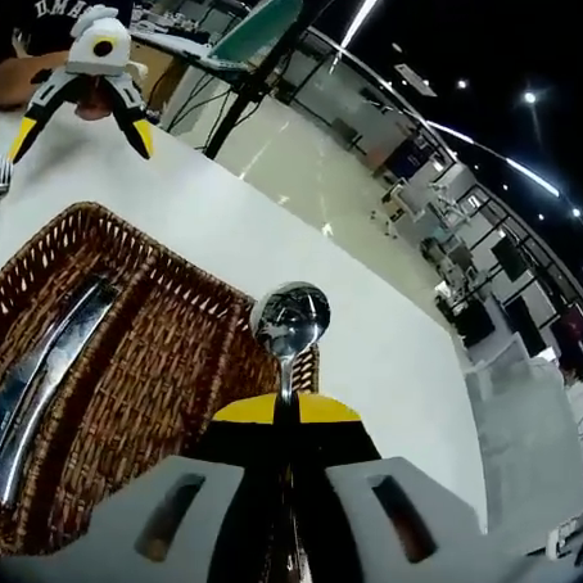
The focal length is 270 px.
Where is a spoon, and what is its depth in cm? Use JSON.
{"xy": [289, 320], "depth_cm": 13.5}
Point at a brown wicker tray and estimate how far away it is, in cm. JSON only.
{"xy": [172, 355], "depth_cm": 19.6}
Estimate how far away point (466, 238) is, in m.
4.524
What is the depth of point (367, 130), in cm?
509.0
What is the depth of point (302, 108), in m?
5.115
